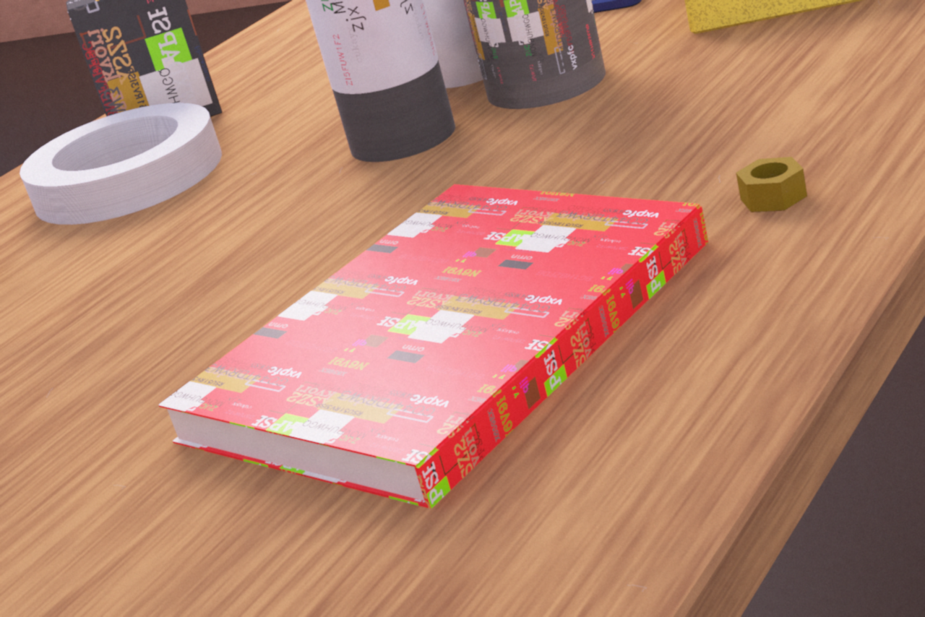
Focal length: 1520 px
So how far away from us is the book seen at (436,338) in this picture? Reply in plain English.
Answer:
The book seen at (436,338) sits 587 millimeters from the camera.
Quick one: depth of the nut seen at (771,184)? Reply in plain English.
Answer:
From the viewpoint of this photo, the nut seen at (771,184) is 649 millimeters away.
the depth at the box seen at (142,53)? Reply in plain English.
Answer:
The box seen at (142,53) is at a depth of 934 millimeters.
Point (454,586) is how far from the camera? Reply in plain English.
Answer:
Point (454,586) sits 478 millimeters from the camera.
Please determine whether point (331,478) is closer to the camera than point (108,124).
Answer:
yes
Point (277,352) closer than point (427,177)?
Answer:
yes
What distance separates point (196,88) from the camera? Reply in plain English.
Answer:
Looking through the camera, point (196,88) is about 952 millimeters away.
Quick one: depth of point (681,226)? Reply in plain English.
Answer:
Measured from the camera, point (681,226) is 626 millimeters away.
